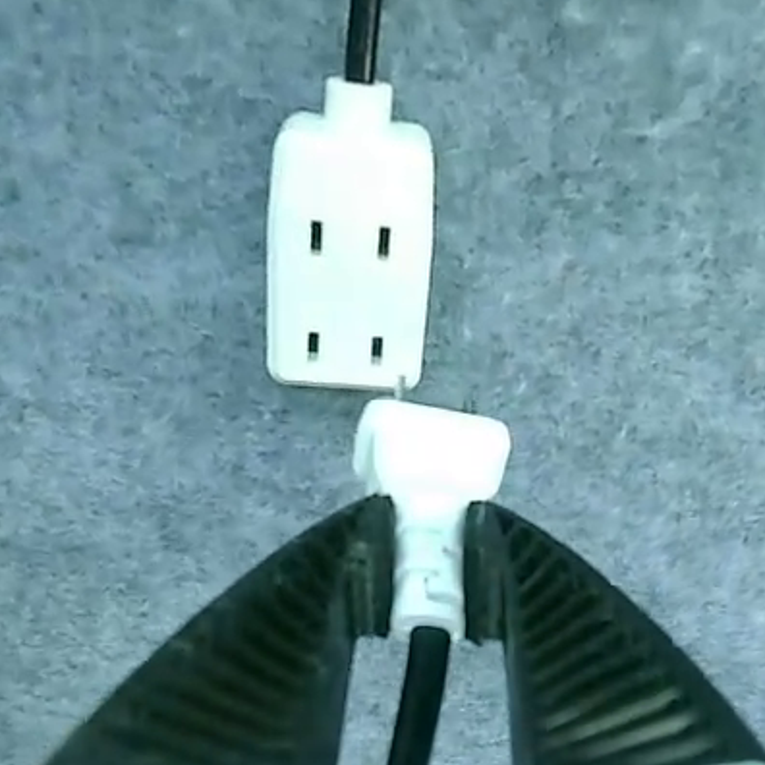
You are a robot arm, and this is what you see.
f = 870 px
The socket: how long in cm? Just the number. 5.6
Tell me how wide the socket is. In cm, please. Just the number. 3.0
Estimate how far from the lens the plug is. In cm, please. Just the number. 13.9
